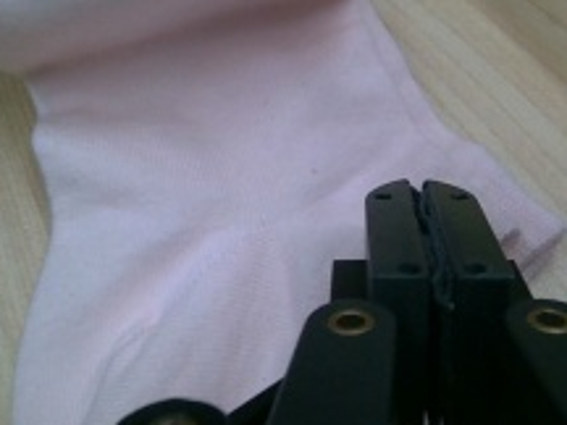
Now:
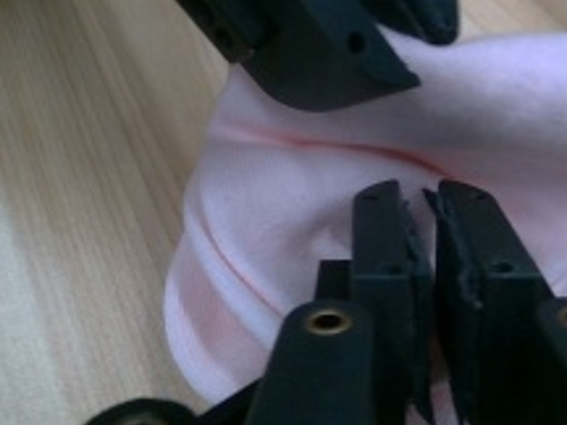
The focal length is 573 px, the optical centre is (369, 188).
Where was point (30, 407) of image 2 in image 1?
out of view
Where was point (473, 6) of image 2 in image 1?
out of view
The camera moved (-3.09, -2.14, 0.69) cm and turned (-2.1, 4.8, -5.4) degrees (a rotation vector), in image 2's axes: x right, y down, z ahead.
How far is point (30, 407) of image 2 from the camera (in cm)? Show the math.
Match in image 1: out of view, so can't triangulate
Depth by eye ≈ 10.0 cm
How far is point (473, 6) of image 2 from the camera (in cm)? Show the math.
Match in image 1: out of view, so can't triangulate
Depth by eye ≈ 15.8 cm
